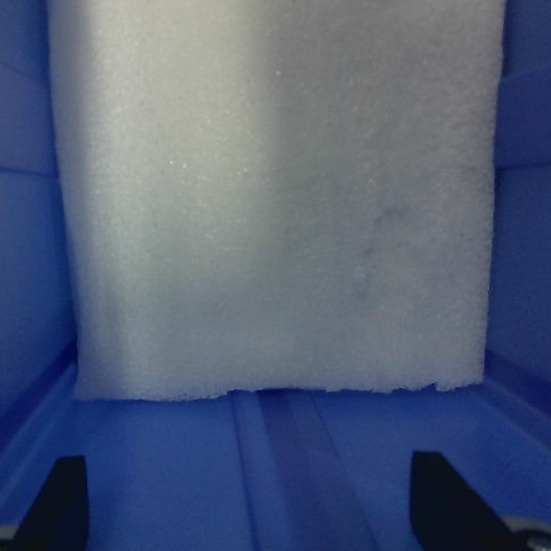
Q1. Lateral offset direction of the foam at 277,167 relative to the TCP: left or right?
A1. right

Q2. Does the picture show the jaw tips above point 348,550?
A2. yes

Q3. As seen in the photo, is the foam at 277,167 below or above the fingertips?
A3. above

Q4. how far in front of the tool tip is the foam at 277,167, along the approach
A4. 54 millimeters

